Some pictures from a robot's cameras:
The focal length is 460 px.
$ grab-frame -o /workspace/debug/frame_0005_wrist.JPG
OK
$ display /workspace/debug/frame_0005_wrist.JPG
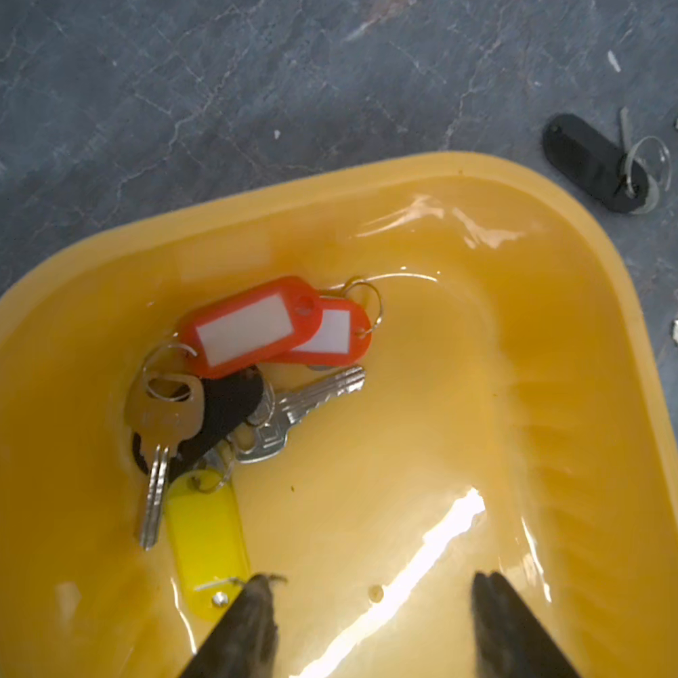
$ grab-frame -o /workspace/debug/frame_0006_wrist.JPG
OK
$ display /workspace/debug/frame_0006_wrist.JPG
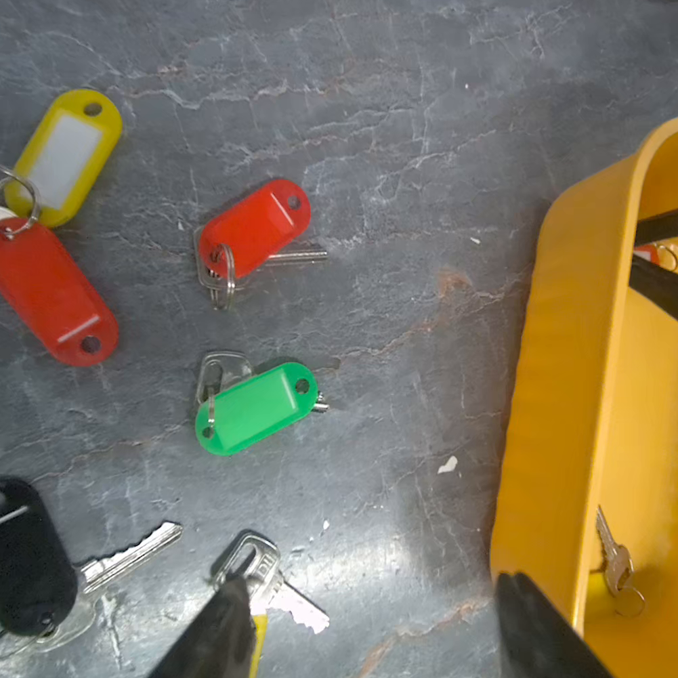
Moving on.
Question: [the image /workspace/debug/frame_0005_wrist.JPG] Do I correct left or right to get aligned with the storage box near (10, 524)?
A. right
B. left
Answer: B

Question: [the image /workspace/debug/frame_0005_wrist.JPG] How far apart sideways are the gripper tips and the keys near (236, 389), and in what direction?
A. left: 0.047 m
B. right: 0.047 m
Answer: A

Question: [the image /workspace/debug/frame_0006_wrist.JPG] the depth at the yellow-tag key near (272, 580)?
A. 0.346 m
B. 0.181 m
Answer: B

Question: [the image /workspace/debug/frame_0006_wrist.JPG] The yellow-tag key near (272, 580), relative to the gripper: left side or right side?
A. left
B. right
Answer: A

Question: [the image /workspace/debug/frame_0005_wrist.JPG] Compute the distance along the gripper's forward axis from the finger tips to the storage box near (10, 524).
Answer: 0.011 m.

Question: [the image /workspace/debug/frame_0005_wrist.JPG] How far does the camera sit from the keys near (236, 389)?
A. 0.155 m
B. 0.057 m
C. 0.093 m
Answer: A

